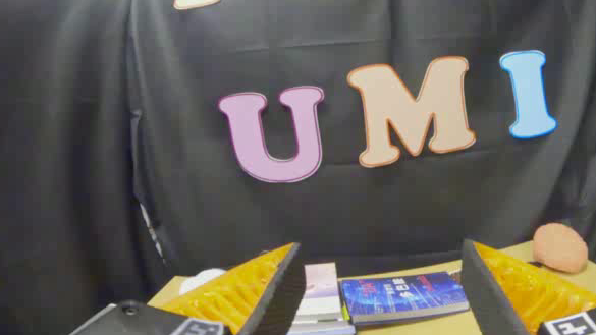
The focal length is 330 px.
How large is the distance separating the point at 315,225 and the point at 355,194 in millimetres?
163

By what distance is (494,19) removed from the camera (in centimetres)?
80.3

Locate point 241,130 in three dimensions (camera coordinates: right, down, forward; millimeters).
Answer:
(-171, -120, 995)

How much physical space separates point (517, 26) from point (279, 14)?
761 mm

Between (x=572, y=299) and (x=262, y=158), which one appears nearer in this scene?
(x=572, y=299)

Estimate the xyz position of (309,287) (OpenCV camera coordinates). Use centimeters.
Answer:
(0.9, 30.4, 69.9)

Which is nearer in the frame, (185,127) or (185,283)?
(185,283)

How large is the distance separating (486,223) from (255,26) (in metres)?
0.99

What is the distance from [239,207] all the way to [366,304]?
535 mm

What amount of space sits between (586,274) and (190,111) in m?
1.20

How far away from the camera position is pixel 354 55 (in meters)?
0.90

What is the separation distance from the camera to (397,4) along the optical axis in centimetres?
85.4

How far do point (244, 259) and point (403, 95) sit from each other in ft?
2.52

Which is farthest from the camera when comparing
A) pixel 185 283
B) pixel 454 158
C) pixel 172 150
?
pixel 172 150

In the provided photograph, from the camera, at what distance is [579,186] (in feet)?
2.64

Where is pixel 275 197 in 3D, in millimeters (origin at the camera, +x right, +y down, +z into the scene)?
(-70, 102, 1008)

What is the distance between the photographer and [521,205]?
860 mm

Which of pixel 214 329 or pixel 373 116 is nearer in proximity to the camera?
pixel 214 329

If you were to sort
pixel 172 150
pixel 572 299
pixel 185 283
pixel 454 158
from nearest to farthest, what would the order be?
pixel 572 299 → pixel 185 283 → pixel 454 158 → pixel 172 150

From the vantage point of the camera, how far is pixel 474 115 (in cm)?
86.4

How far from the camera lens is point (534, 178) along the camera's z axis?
33.12 inches

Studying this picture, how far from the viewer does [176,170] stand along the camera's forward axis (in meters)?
1.02

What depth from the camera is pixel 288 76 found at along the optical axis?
939mm
